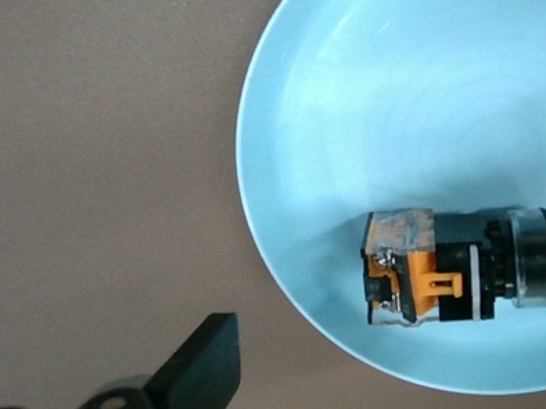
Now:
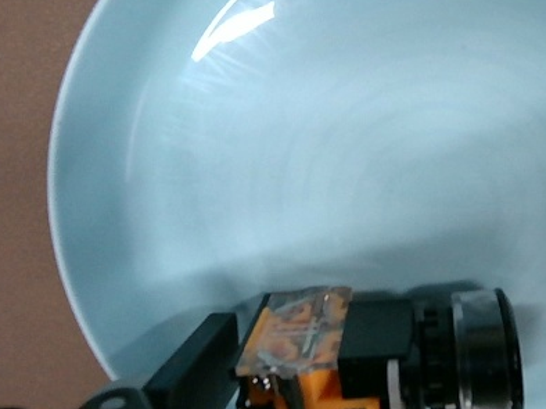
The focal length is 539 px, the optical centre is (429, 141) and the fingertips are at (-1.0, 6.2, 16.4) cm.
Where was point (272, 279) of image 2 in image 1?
[373, 202]
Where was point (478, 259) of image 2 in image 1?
[524, 190]
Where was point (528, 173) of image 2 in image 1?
out of view
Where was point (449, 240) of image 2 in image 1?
[504, 175]
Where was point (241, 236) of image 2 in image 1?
[354, 169]
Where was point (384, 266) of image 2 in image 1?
[456, 194]
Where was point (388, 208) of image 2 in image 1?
[461, 150]
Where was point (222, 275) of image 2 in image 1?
[337, 198]
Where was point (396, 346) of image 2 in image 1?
[475, 237]
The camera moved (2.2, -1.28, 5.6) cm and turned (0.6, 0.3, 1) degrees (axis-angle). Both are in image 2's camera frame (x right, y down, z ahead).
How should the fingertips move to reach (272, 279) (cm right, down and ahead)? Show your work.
In image 1: (373, 202)
Lens distortion: small
Corrected for the turn = (373, 202) rotated by (-0.6, -0.3, -1) degrees = (371, 209)
Shift in x = 371 - 272 = 99 px
Pixels from centre = 371 - 429 = -58 px
Depth = (focal length × move right - pixels from centre × move ahead) / shift = (539 × 2.2 - (-58) × 5.6) / 99 = (1185.8 - (-324.8)) / 99 = 1510.6 / 99 = 15.3 cm
Right of the camera = (x - centre x) × depth / focal length = (272 - 429) × 15.3 / 539 = -4.5 cm
Down from the camera = (y - centre y) × depth / focal length = (279 - 141) × 15.3 / 539 = 3.9 cm
Offset = (right, down, depth) - fingertips = (-4.5, 3.9, 15.3) - (-1.0, 6.2, 16.4) = (-3.5, -2.3, -1.1) cm
If I closed now, would that point be between the fingertips? no
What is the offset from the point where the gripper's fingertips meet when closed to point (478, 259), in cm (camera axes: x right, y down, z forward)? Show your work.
In image 1: (524, 190)
Lens distortion: small
Corrected for the turn = (524, 190) rotated by (-0.6, -0.3, -1) degrees = (522, 194)
Shift in y = 194 - 259 = -65 px
Pixels from centre = 194 - 141 = 53 px
Depth = (focal length × move down - pixels from centre × move ahead) / shift = (539 × (-1.28) - 53 × 5.6) / (-65) = (-689.92 - 296.8) / (-65) = -986.72 / (-65) = 15.2 cm
Right of the camera = (x - centre x) × depth / focal length = (478 - 429) × 15.2 / 539 = 1.4 cm
Down from the camera = (y - centre y) × depth / focal length = (259 - 141) × 15.2 / 539 = 3.3 cm
Offset = (right, down, depth) - fingertips = (1.4, 3.3, 15.2) - (-1.0, 6.2, 16.4) = (2.4, -2.9, -1.2) cm
If I closed now, would that point be between the fingertips? no
